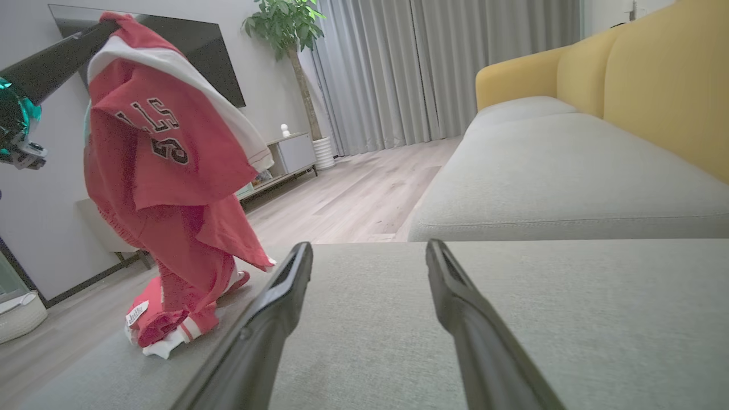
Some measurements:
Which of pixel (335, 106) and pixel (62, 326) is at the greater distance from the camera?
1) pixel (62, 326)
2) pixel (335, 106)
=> 2)
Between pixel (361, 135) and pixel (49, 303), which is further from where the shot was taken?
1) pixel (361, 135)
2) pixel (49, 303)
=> 1)
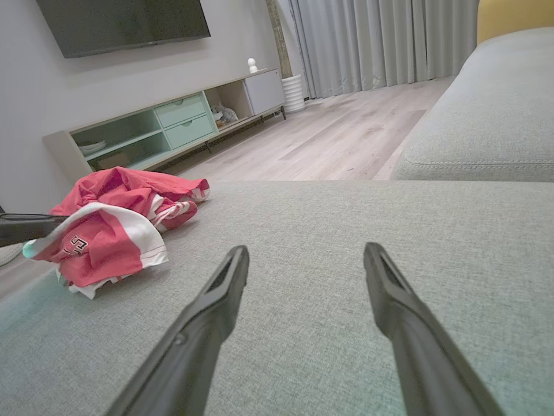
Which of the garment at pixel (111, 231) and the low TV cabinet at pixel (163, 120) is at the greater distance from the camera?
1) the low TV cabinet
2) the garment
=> 1)
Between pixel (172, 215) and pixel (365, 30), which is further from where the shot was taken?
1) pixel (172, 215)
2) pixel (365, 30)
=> 2)
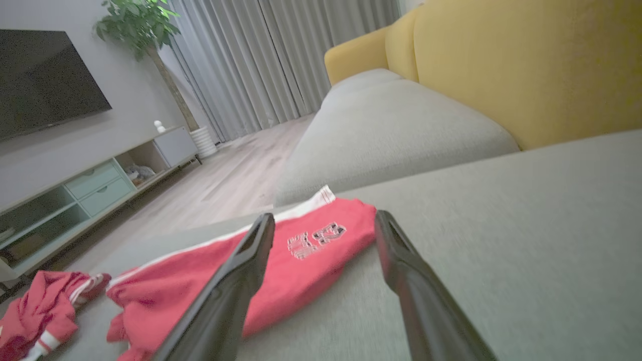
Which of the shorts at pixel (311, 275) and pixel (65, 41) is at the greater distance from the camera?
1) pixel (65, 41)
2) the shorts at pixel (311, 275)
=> 1)
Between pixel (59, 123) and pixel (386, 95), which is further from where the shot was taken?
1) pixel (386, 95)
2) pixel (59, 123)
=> 2)
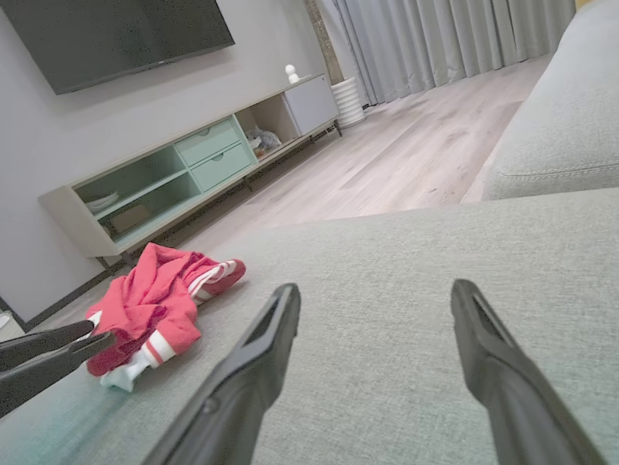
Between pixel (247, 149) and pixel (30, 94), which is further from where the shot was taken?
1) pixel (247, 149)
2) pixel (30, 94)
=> 1)
